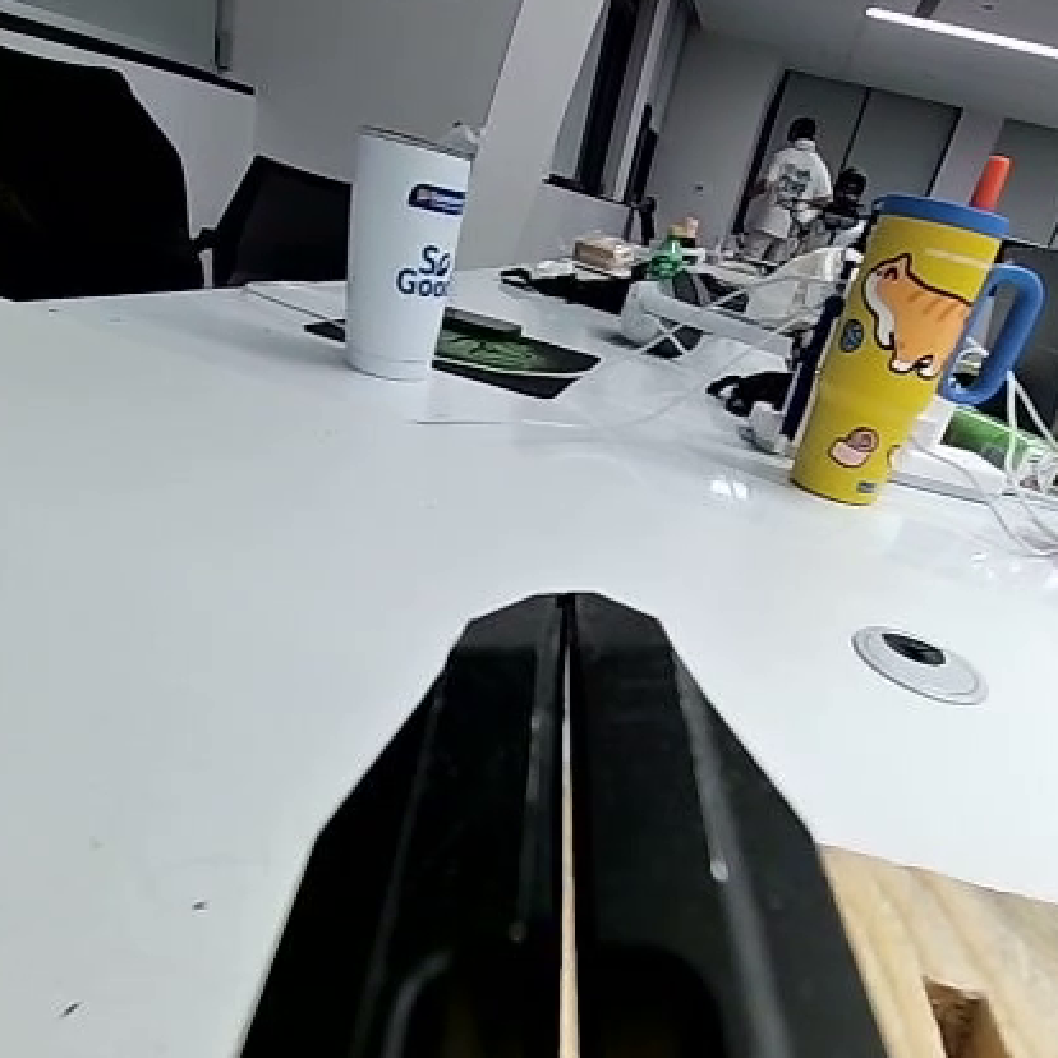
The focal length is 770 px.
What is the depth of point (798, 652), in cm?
33.8
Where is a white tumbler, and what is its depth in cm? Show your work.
Pixel: (412, 182)
Endpoints: (349, 248), (453, 266)
Apparent span = √((453 − 349)² + (266 − 248)²) = 106 px
Physical span ≈ 7.7 cm
Distance from the camera = focal length × physical span ÷ apparent span = 770 × 7.7 ÷ 106 = 55.9 cm
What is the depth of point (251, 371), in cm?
53.8
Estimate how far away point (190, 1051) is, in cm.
14.0
